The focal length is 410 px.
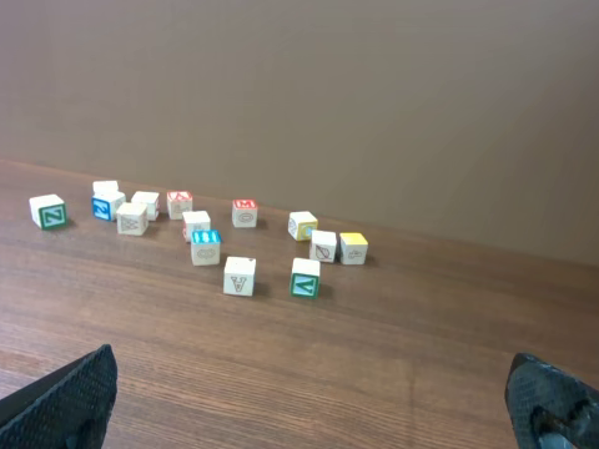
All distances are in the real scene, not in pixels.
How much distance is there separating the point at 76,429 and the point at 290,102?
0.55 m

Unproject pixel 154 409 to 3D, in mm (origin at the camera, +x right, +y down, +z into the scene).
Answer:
(-106, 136, 298)

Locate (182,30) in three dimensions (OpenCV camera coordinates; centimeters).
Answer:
(-16.2, -27.0, 56.5)

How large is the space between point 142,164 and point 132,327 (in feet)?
1.20

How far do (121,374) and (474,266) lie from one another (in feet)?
1.50

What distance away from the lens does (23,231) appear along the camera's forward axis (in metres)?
0.50

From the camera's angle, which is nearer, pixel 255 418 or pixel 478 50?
pixel 255 418

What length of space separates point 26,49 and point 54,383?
2.334ft

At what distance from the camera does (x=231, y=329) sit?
1.265 ft

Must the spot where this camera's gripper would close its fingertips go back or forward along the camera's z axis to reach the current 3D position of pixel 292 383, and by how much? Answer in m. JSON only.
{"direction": "forward", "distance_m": 0.242}

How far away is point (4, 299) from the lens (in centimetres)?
38.3

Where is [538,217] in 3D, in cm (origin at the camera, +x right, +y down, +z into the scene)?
(36.0, -1.0, 59.4)

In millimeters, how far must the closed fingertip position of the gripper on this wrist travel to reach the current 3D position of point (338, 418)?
246

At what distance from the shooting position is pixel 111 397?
9.5 centimetres

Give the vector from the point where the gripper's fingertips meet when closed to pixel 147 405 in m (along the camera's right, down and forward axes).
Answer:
(-0.114, 0.099, 0.205)

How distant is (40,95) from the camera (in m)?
0.64

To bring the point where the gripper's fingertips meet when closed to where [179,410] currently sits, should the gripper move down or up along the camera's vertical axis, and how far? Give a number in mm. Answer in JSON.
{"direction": "down", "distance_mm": 103}

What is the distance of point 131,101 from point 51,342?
1.317 feet

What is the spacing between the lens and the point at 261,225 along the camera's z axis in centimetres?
59.2

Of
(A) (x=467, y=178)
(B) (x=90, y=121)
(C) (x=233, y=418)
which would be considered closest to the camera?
(C) (x=233, y=418)

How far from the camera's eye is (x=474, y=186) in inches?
23.24

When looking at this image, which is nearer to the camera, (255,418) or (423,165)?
(255,418)

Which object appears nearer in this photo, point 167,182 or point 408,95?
point 408,95

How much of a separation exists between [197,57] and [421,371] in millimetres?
498

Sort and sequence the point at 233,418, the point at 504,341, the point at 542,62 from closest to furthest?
the point at 233,418 → the point at 504,341 → the point at 542,62

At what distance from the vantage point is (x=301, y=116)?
23.20 inches

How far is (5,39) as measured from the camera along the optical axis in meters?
0.61
